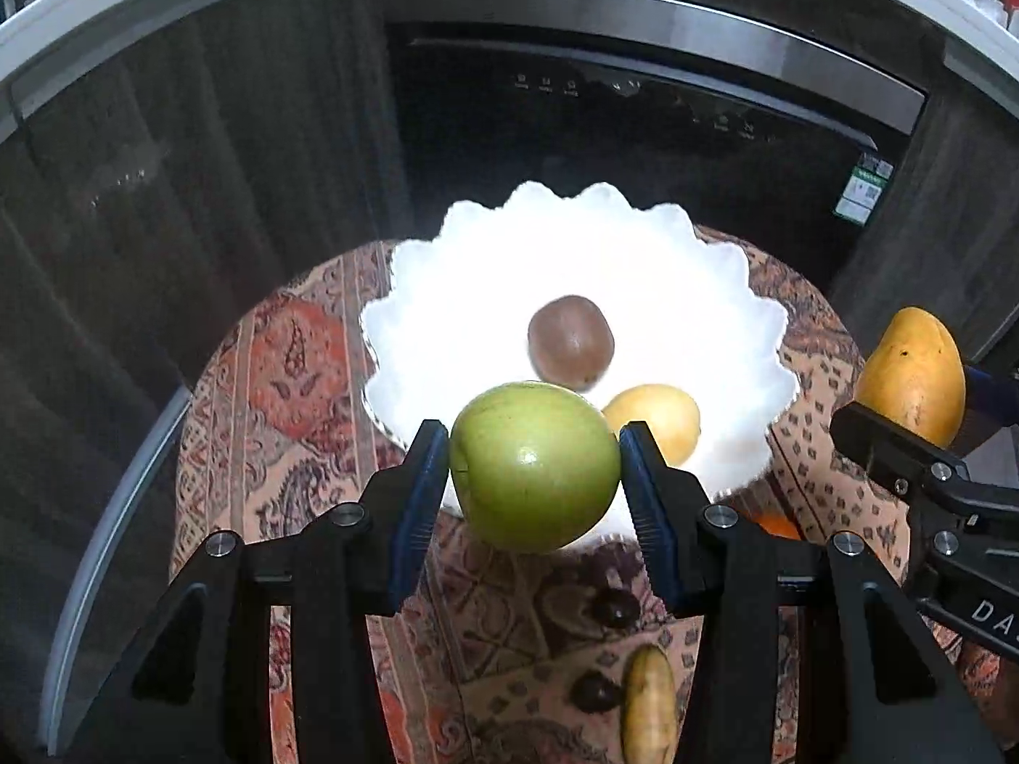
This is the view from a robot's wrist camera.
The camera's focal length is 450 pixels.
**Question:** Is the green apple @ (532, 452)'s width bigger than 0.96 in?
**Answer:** yes

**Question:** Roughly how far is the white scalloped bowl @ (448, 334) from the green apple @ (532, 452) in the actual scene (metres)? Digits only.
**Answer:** 0.227

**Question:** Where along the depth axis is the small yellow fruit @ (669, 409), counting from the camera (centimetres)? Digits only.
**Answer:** 25.0

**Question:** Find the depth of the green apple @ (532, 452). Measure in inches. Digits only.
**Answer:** 3.9

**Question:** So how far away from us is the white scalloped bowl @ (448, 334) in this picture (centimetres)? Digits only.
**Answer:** 31.8

